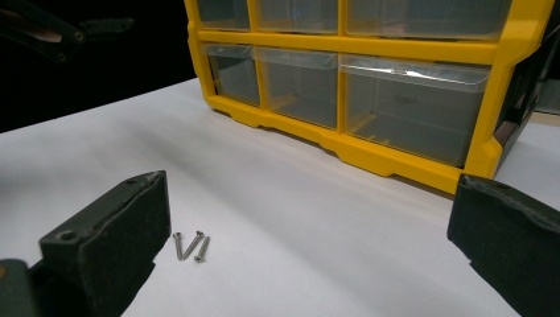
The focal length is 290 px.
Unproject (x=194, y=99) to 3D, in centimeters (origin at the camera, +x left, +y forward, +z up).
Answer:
(15.8, 53.4, 10.9)

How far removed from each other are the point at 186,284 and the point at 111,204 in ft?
0.473

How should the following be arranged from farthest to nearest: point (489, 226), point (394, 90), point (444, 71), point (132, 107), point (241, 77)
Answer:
1. point (132, 107)
2. point (241, 77)
3. point (394, 90)
4. point (444, 71)
5. point (489, 226)

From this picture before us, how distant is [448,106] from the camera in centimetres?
21.4

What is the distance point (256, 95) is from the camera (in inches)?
15.00

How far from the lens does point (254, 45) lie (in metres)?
0.335

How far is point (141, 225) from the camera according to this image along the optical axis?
0.075m

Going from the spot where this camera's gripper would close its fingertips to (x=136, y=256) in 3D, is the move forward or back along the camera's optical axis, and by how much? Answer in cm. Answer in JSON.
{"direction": "back", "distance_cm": 3.9}

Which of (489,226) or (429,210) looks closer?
(489,226)

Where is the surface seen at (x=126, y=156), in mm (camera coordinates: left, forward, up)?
(195, 363, 2)

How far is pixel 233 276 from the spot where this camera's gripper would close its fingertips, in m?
0.115

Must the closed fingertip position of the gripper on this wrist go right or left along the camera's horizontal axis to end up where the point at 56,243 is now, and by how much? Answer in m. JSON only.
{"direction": "left", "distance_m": 0.051}

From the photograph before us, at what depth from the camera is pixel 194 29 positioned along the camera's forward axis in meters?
0.407

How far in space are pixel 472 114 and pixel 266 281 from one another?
18.4cm

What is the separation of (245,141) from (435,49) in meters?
0.232

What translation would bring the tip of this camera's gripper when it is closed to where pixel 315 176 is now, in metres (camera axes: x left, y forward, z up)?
(-0.026, 0.170, -0.011)

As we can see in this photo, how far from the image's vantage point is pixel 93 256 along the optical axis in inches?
2.27

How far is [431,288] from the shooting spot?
6.67 inches

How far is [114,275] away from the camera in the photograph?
0.212 ft

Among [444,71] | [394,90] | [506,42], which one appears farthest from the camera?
[394,90]

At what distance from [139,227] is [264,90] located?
0.310 metres

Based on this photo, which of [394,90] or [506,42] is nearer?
[506,42]

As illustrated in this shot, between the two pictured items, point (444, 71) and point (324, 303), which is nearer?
point (324, 303)

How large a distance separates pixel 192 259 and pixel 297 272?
7.9 centimetres

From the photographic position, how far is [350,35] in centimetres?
24.6

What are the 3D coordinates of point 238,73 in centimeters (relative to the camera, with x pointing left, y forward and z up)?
(5.6, 39.2, 11.6)

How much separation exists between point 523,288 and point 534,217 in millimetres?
18
